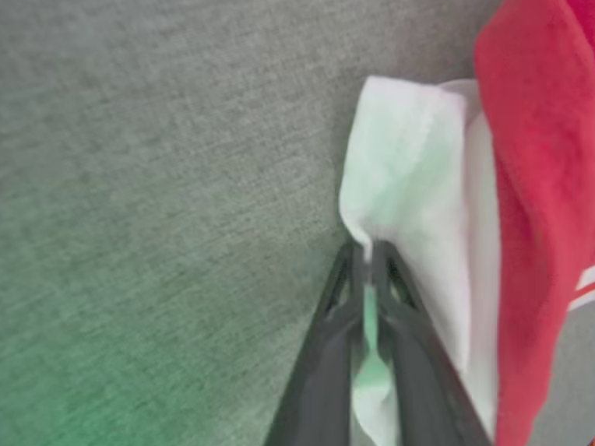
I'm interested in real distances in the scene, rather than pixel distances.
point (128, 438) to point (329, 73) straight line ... 100 mm
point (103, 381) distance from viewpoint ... 95 mm
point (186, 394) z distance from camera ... 101 mm
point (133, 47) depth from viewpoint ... 85 mm
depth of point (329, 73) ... 97 mm
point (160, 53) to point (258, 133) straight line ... 27 mm
